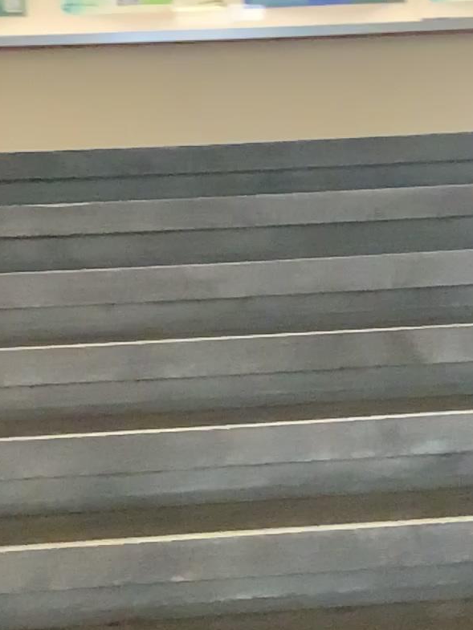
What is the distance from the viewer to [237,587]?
231cm

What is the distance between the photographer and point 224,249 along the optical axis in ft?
11.1

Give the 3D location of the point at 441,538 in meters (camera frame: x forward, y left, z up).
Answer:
(2.42, -0.40, -0.43)

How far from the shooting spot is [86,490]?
2530 mm

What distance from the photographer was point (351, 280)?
3.16 metres

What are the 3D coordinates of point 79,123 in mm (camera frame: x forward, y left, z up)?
(3914, 461, 560)

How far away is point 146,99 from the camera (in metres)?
3.99

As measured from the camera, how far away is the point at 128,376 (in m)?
2.88

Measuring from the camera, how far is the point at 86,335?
3073mm

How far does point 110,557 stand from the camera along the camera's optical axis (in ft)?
7.75

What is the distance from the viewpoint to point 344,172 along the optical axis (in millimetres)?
3618
